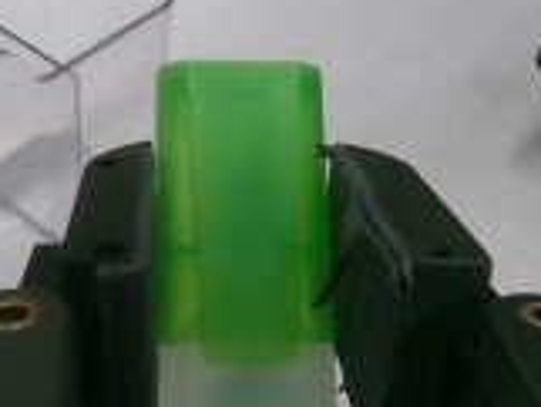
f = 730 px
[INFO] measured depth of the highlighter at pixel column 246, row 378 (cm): 9.3
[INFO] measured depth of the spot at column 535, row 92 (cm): 37.6
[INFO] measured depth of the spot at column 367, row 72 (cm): 36.3
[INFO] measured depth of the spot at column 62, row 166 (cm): 22.1
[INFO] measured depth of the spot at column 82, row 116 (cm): 21.3
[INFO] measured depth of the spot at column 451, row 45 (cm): 39.2
